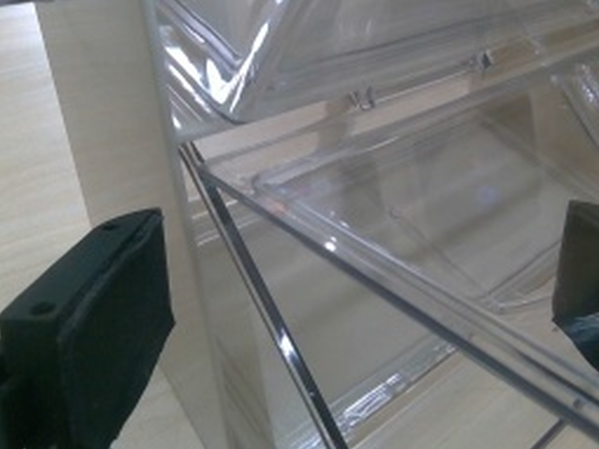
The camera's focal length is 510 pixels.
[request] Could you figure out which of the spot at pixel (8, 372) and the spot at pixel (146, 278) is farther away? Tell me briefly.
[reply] Looks like the spot at pixel (146, 278).
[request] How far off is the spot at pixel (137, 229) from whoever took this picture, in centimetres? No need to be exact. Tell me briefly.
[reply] Approximately 9 centimeters.
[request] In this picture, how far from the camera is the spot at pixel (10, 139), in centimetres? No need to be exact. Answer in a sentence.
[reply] Its depth is about 28 centimeters.
